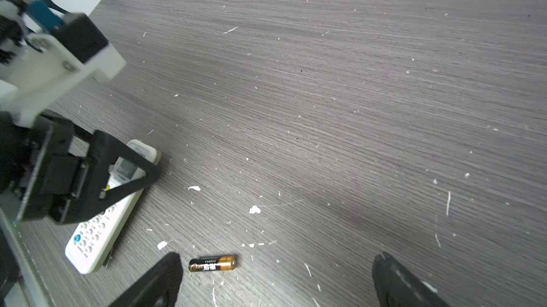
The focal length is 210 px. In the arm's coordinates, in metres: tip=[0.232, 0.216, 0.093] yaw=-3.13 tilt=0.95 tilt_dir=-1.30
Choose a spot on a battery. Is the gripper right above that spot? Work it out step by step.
Battery: pixel (209, 263)
Spot straight below the gripper: (311, 255)
Offset right in the picture: about -0.089 m
Offset up in the picture: about -0.005 m
Picture right, in the arm's axes = (cos(yaw), sin(yaw)) = (cos(-3.13), sin(-3.13)) = (-1.000, -0.012)
Picture up, in the arm's axes = (-sin(yaw), cos(yaw)) = (0.012, -1.000)
Move = offset right * picture right + offset up * picture up = -0.089 * (-1.000, -0.012) + (-0.005) * (0.012, -1.000) = (0.089, 0.006) m
New position = tip + move = (0.232, 0.216) + (0.089, 0.006) = (0.321, 0.222) m
Distance to move = sqrt(0.089^2 + 0.006^2) = 0.089 m
Lined up (within 0.02 m)? 0.089 >= 0.02, so no
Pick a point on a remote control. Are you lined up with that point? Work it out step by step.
Remote control: pixel (88, 247)
Spot straight below the gripper: (311, 255)
Offset right in the picture: about -0.227 m
Offset up in the picture: about 0.008 m
Picture right, in the arm's axes = (cos(yaw), sin(yaw)) = (cos(-3.13), sin(-3.13)) = (-1.000, -0.012)
Picture up, in the arm's axes = (-sin(yaw), cos(yaw)) = (0.012, -1.000)
Move = offset right * picture right + offset up * picture up = -0.227 * (-1.000, -0.012) + 0.008 * (0.012, -1.000) = (0.227, -0.005) m
New position = tip + move = (0.232, 0.216) + (0.227, -0.005) = (0.459, 0.211) m
Distance to move = sqrt(0.227^2 + (-0.005)^2) = 0.227 m
Lined up (within 0.02 m)? 0.227 >= 0.02, so no
